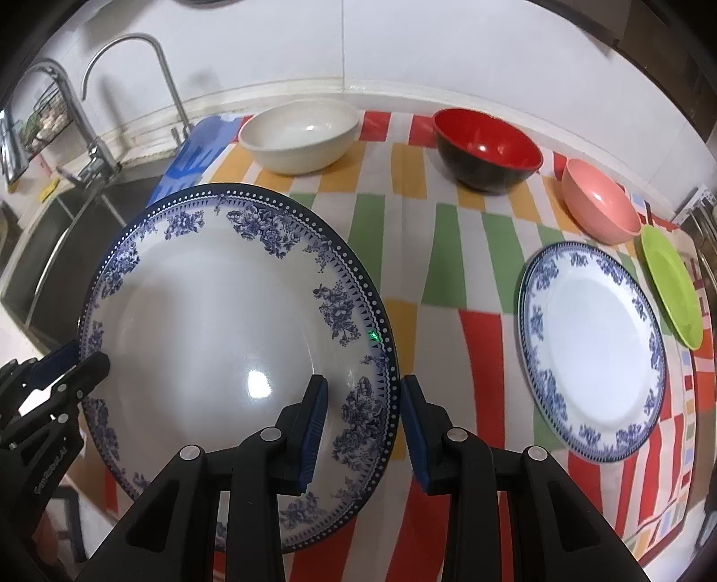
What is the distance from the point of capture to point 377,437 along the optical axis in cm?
11.2

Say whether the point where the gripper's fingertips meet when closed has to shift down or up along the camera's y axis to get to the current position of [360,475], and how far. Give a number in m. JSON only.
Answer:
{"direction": "down", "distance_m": 0.039}

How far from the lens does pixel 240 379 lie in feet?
0.417

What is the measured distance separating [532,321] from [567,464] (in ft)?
0.397

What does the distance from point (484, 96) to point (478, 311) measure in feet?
1.050

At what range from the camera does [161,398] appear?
123 millimetres

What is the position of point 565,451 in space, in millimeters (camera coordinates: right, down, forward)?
(157, 111, 150)

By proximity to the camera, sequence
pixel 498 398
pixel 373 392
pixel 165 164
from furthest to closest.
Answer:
pixel 165 164 > pixel 498 398 > pixel 373 392

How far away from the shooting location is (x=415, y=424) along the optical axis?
85 millimetres

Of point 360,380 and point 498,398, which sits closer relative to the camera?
point 360,380

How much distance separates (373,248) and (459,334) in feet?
0.315

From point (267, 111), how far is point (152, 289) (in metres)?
0.255

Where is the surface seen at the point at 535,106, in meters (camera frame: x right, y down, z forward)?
(0.251, -0.293, 0.260)

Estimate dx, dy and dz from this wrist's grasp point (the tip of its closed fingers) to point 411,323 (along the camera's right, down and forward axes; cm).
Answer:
(3.4, -2.6, 6.5)

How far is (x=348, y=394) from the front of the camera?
119mm

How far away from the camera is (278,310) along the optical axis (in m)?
0.131

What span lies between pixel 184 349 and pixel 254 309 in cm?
5.0

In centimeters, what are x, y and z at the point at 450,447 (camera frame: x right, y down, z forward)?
(2.6, 4.1, 7.1)

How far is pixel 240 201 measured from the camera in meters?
0.127

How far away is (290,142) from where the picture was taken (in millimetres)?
276

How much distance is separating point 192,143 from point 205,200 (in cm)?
28.7

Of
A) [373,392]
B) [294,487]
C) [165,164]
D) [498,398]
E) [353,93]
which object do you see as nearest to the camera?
[294,487]

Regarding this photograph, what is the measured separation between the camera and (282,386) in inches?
4.93

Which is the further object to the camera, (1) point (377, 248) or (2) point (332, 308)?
(1) point (377, 248)

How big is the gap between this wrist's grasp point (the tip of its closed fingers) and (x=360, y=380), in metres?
0.011

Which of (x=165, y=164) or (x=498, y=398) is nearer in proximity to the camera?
(x=498, y=398)

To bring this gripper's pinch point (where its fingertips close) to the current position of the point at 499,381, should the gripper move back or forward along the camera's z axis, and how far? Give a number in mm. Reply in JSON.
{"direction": "forward", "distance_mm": 47}
